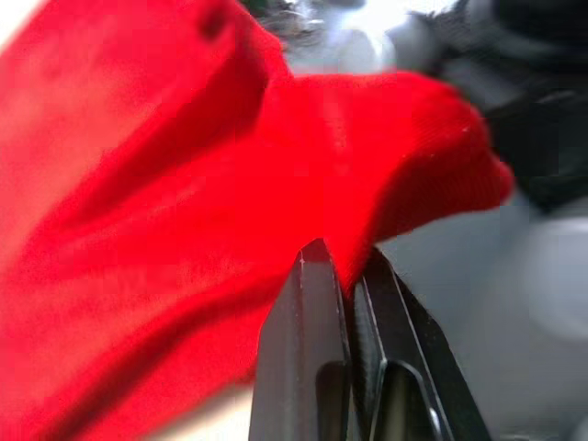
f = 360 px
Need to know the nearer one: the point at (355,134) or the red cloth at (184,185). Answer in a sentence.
Of the point at (355,134) and the red cloth at (184,185), the shallower in depth is the point at (355,134).
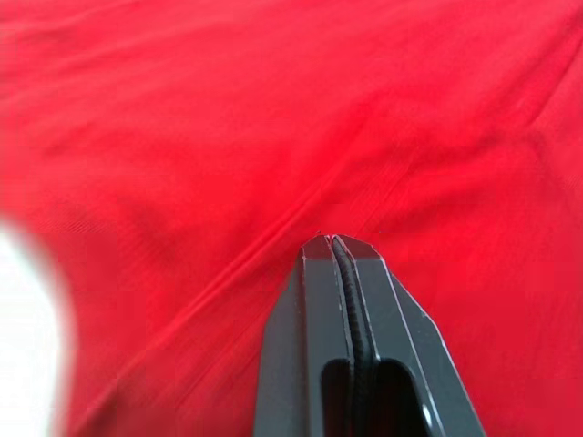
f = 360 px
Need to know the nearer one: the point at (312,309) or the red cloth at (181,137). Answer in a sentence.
Of the point at (312,309) and the red cloth at (181,137), the shallower in depth is the point at (312,309).
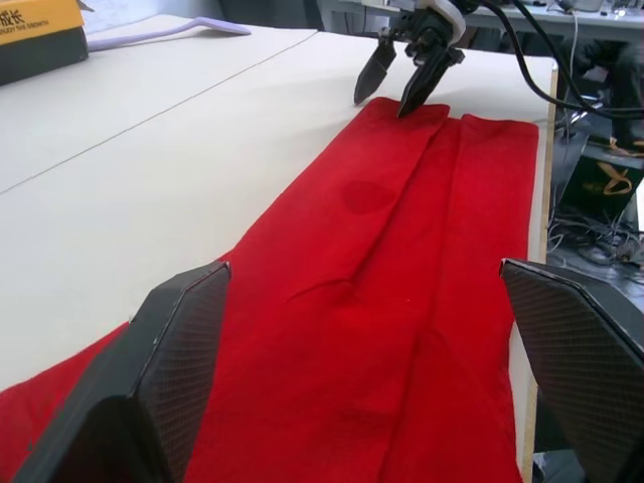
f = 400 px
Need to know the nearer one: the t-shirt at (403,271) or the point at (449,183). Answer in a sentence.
Of the t-shirt at (403,271) and the point at (449,183), the shallower in depth is the t-shirt at (403,271).
